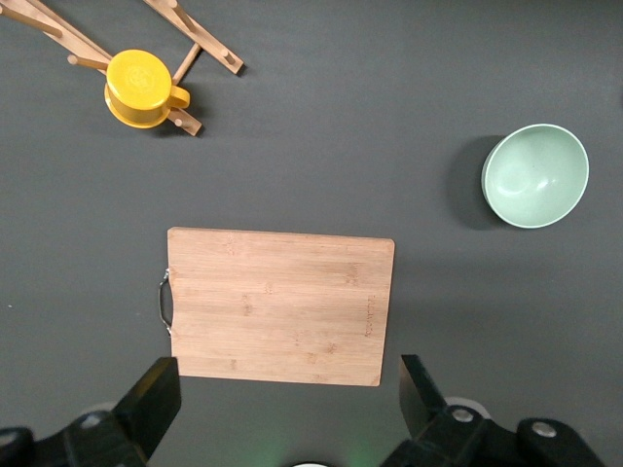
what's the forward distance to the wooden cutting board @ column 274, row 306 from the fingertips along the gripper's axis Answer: 0.401 m or so.
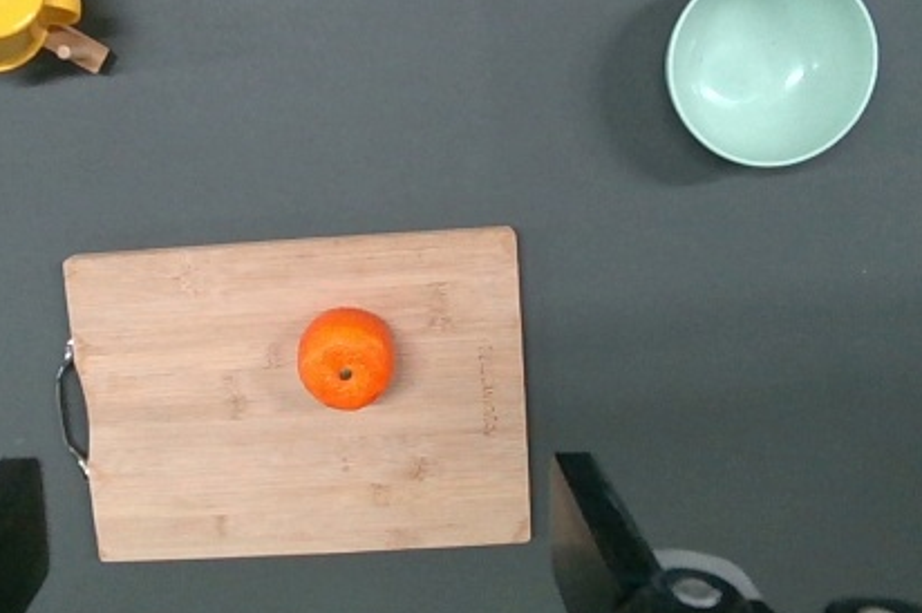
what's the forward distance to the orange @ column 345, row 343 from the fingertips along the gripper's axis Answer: 0.410 m or so.
